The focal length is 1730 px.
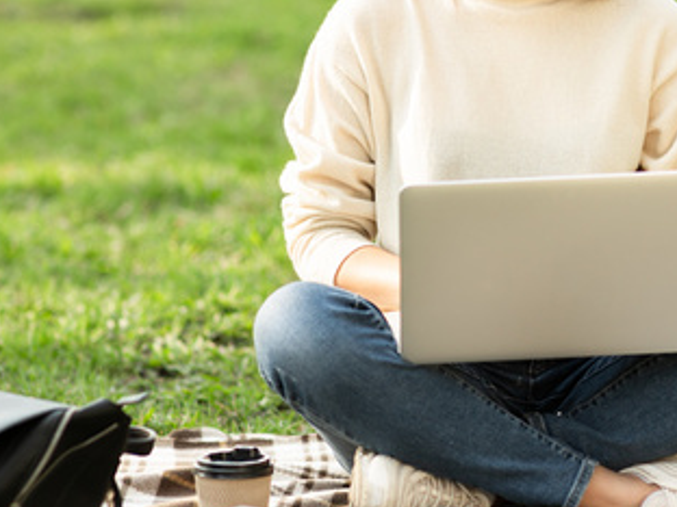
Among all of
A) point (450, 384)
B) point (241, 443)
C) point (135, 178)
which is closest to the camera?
point (450, 384)

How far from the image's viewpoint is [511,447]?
3277 millimetres

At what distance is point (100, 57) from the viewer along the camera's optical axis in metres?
8.69

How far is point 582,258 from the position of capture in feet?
9.95

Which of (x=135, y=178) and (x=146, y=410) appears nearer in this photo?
(x=146, y=410)

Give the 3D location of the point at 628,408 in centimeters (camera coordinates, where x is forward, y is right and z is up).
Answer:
(334, 56, -30)

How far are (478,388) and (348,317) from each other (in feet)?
0.97

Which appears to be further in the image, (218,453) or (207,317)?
(207,317)

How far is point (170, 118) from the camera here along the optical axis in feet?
24.9

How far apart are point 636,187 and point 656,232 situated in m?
0.09

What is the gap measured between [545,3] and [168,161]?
347 cm

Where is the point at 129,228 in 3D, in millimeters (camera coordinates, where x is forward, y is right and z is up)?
(5905, -712, 86)

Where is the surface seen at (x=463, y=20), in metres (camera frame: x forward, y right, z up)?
(3.48, 0.25, 0.47)

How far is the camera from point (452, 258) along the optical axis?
302cm

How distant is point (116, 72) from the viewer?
840cm

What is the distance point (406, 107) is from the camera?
136 inches

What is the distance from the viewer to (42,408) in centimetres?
286

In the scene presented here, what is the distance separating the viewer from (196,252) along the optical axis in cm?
560

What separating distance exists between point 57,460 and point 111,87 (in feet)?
17.8

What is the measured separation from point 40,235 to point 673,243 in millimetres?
3166

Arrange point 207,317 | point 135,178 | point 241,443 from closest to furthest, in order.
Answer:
1. point 241,443
2. point 207,317
3. point 135,178

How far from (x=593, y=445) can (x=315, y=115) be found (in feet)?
2.82

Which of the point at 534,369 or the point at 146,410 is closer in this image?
the point at 534,369
